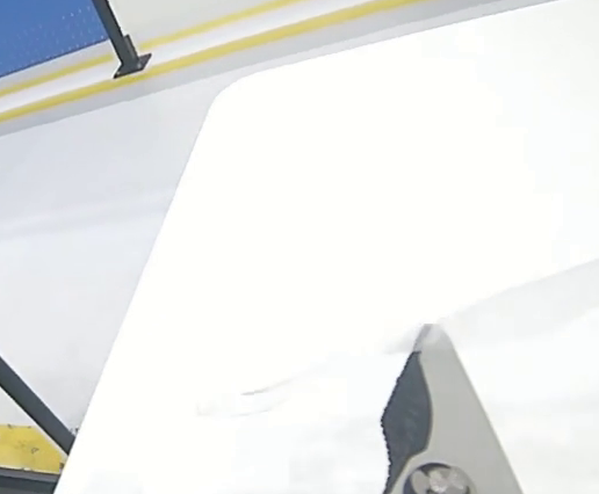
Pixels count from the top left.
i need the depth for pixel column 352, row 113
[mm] 337 mm
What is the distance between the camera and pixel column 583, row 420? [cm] 18.1 cm
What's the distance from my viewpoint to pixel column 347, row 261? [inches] 9.9 in
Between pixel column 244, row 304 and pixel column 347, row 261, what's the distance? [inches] 1.8 in
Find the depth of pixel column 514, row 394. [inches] 7.5 in
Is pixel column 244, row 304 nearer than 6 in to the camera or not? No
